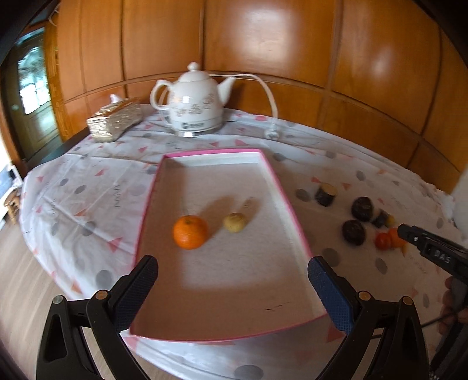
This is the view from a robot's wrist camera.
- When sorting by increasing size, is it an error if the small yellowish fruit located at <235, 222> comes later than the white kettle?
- Yes
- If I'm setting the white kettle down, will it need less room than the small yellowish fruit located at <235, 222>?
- No
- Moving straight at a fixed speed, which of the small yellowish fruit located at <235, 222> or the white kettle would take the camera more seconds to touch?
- The white kettle
